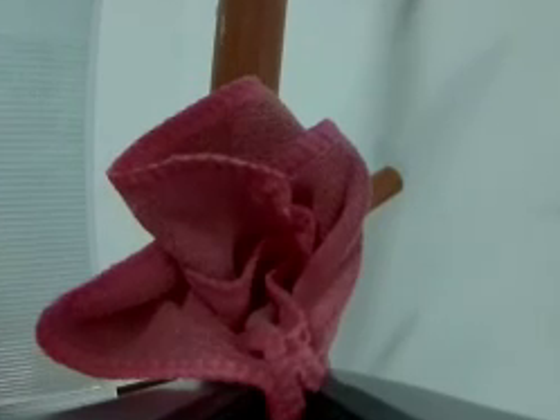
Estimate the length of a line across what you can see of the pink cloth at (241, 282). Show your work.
True size ≈ 8.6 cm
Endpoints: (188, 376), (332, 125)
Apparent size = √((332 - 188)² + (376 - 125)²) = 289 px
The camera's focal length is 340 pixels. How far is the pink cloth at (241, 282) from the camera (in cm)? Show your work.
Distance = focal length × true size / apparent size = 340 × 8.6 / 289 = 10.1 cm
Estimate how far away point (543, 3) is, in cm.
21.1
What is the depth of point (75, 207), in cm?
93.9
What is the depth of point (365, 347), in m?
0.41
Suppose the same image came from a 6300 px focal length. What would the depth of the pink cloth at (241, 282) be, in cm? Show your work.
Distance = focal length × true size / apparent size = 6300 × 8.6 / 289 = 187.5 cm
